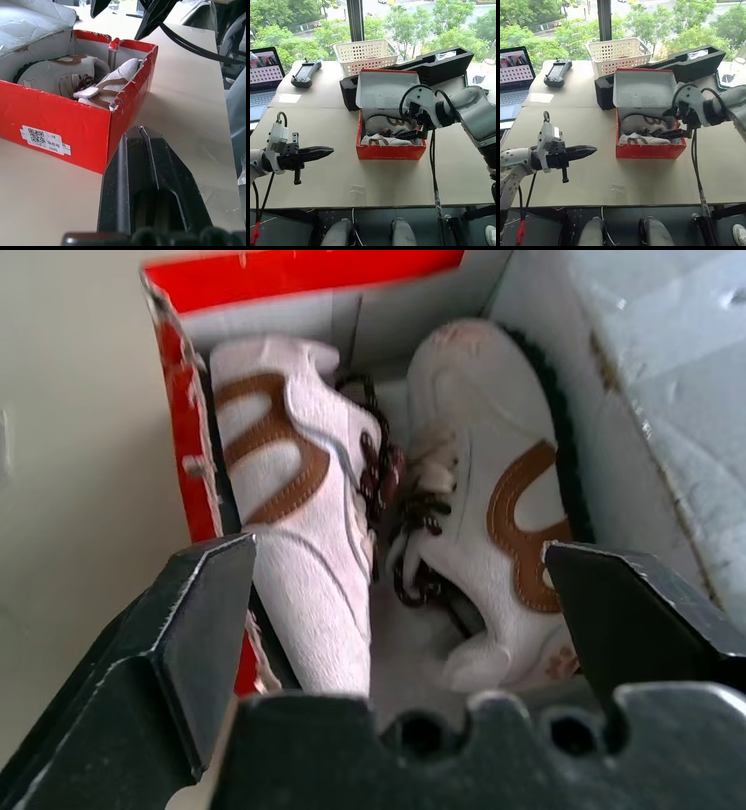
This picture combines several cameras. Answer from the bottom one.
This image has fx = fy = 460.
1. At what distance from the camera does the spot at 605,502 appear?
15.8 centimetres
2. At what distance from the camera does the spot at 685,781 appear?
4.4 centimetres
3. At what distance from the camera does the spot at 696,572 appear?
12.4 centimetres
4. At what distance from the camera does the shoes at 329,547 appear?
15.1 centimetres
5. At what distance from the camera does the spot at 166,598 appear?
6.6 centimetres
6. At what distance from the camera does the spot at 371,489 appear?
17.5 centimetres
